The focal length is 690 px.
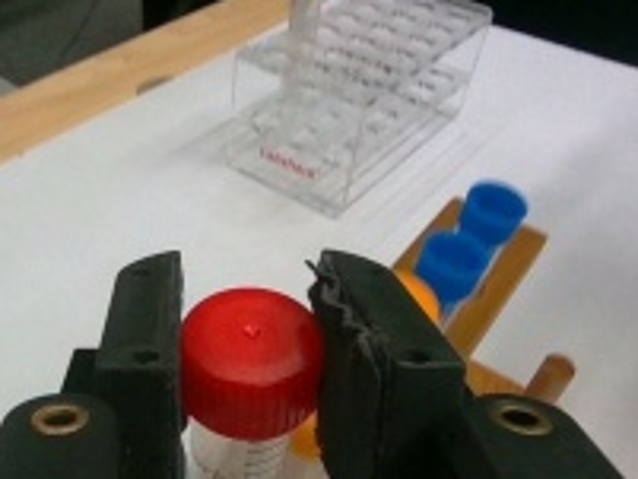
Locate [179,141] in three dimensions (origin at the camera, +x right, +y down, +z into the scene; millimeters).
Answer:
(-89, -62, 433)

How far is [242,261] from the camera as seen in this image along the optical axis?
0.35 meters

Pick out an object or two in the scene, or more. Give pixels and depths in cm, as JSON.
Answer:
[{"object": "red-capped tube", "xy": [245, 439], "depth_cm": 8.9}]

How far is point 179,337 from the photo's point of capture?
0.09 m

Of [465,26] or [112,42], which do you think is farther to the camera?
[112,42]

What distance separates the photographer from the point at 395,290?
0.316ft

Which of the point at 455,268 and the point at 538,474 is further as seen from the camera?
the point at 455,268

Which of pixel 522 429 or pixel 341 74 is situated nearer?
pixel 522 429

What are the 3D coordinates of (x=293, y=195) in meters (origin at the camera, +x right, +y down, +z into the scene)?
(-0.016, -0.025, 0.400)

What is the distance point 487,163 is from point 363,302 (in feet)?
1.27

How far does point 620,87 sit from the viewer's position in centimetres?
57.0

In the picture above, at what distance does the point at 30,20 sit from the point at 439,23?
1898 millimetres

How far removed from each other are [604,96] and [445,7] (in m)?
0.17

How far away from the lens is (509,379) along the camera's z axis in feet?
0.98

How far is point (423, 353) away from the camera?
79mm

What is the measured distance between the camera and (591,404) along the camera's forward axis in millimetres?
316

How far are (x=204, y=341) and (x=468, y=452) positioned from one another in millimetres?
36

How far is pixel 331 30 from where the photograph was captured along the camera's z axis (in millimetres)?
416
